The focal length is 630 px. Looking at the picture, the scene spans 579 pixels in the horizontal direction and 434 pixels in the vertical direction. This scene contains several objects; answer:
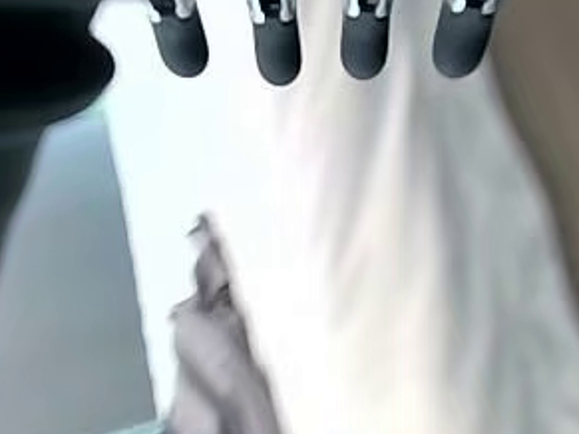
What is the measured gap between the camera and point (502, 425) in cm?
30.5

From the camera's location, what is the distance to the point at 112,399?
1552mm

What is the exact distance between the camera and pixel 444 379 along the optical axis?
31.1 cm

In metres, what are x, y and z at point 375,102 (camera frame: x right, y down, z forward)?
(0.049, -0.066, 0.355)

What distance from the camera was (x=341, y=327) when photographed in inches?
13.66

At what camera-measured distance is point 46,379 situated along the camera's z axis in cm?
154.5

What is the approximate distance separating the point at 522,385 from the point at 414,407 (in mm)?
53

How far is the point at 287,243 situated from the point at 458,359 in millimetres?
124

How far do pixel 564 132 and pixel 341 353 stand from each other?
0.192 m

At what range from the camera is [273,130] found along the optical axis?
1.319ft

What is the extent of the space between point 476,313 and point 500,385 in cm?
3.5

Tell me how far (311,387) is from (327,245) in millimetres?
83

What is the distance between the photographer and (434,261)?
1.048ft

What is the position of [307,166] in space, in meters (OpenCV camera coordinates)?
(0.011, -0.031, 0.377)

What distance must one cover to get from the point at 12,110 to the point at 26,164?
0.011m

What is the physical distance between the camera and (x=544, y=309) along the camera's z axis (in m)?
0.323

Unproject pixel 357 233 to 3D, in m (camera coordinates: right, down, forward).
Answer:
(0.037, 0.009, 0.346)

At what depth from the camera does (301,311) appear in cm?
37.7
